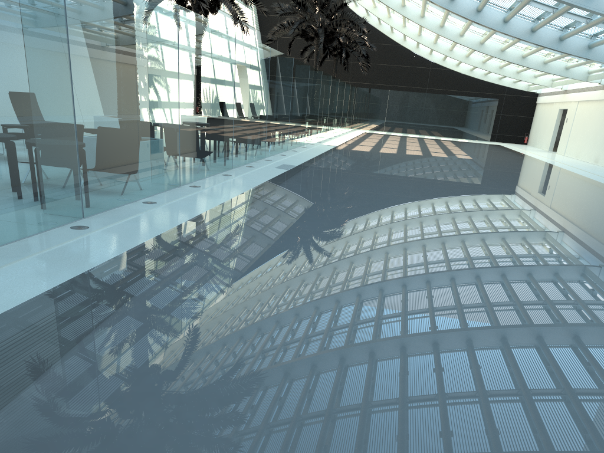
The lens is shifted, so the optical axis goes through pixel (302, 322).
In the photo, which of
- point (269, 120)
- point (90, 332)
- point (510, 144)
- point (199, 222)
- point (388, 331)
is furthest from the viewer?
point (510, 144)

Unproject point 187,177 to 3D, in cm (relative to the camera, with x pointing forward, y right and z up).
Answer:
(892, -198, 250)

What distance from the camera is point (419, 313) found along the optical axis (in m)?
4.24

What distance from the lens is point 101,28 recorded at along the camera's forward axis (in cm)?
587

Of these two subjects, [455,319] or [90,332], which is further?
[455,319]

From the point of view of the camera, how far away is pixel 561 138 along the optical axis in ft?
90.2

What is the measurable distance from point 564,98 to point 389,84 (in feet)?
38.6

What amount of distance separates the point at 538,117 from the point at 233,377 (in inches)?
1443

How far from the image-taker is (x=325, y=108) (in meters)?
22.6

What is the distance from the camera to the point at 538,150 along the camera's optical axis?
2991 cm

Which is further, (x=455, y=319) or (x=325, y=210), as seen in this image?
(x=325, y=210)

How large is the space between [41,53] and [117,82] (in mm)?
1431

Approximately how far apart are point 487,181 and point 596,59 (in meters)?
7.92

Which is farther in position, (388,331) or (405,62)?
(405,62)

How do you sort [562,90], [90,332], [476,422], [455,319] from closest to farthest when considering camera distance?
[476,422]
[90,332]
[455,319]
[562,90]

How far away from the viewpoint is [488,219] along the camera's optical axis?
27.6 ft

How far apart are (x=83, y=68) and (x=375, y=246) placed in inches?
151

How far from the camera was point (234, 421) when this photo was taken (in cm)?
263

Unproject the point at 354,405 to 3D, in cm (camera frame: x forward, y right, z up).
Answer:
(286, 29, -46)

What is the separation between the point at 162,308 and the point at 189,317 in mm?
260

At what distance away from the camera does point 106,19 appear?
594 cm

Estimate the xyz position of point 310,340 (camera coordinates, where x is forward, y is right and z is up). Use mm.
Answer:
(3591, 60, -129)

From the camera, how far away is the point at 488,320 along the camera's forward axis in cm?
422
